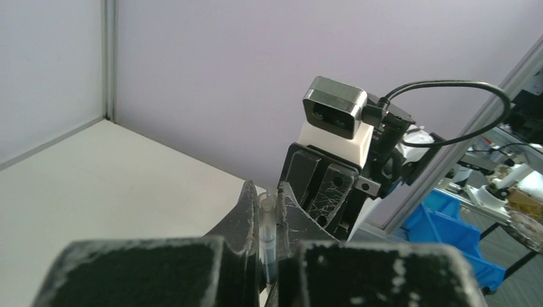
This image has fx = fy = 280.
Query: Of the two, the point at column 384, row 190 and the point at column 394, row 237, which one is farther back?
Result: Comparing how far the point at column 384, row 190 and the point at column 394, row 237 are from the camera, the farther is the point at column 394, row 237.
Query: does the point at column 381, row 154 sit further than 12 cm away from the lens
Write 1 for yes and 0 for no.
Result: 1
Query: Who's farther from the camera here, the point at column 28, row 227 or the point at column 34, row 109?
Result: Measured from the camera, the farther of the point at column 28, row 227 and the point at column 34, row 109 is the point at column 34, row 109.
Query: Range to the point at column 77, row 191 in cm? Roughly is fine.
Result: The camera's distance to the point at column 77, row 191 comes out to 66 cm.
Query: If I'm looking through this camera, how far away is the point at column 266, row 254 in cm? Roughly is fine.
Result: Seen from the camera, the point at column 266, row 254 lies at a depth of 8 cm.
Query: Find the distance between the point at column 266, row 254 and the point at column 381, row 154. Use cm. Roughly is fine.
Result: The real-world distance between the point at column 266, row 254 and the point at column 381, row 154 is approximately 23 cm.
